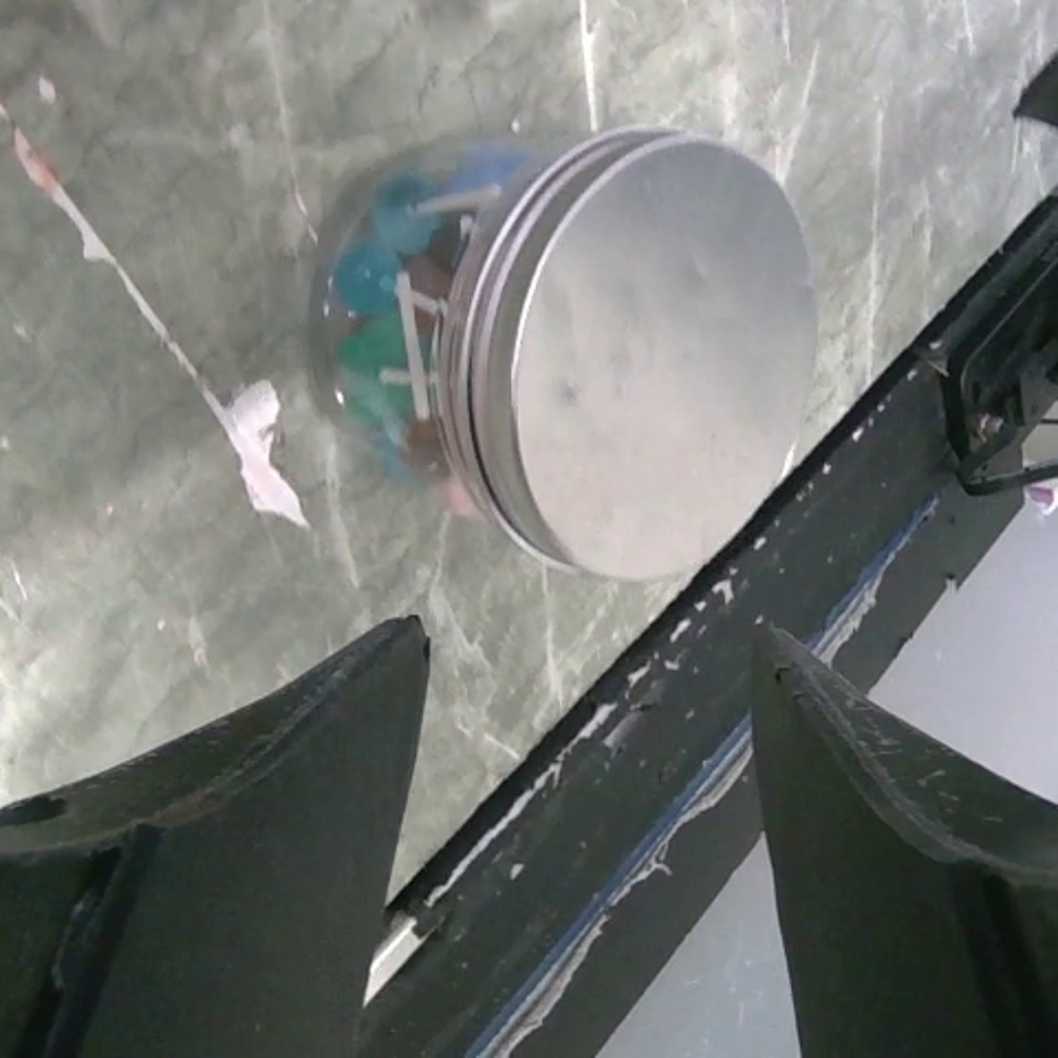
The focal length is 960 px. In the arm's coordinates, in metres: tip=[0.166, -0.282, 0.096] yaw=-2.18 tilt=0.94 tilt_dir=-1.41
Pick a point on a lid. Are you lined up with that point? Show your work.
Lid: pixel (642, 314)
Where the gripper would land if it went straight down: (318, 531)
Offset right in the picture ≈ 0.027 m
Offset up in the picture ≈ 0.049 m
Picture right, in the arm's axes = (cos(yaw), sin(yaw)) = (cos(-2.18), sin(-2.18)) = (-0.572, -0.820)
Picture up, in the arm's axes = (-sin(yaw), cos(yaw)) = (0.820, -0.572)
Move = offset right * picture right + offset up * picture up = 0.027 * (-0.572, -0.820) + 0.049 * (0.820, -0.572) = (0.025, -0.050) m
New position = tip + move = (0.166, -0.282) + (0.025, -0.050) = (0.191, -0.332) m
Distance to move = sqrt(0.025^2 + (-0.050)^2) = 0.056 m
Lined up (within 0.02 m)? 0.056 >= 0.02, so no
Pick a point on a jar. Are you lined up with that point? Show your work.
Jar: pixel (565, 292)
Where the gripper would land if it went straight down: (318, 531)
Offset right in the picture ≈ 0.009 m
Offset up in the picture ≈ 0.054 m
Picture right, in the arm's axes = (cos(yaw), sin(yaw)) = (cos(-2.18), sin(-2.18)) = (-0.572, -0.820)
Picture up, in the arm's axes = (-sin(yaw), cos(yaw)) = (0.820, -0.572)
Move = offset right * picture right + offset up * picture up = 0.009 * (-0.572, -0.820) + 0.054 * (0.820, -0.572) = (0.039, -0.038) m
New position = tip + move = (0.166, -0.282) + (0.039, -0.038) = (0.205, -0.320) m
Distance to move = sqrt(0.039^2 + (-0.038)^2) = 0.054 m
Lined up (within 0.02 m)? 0.054 >= 0.02, so no
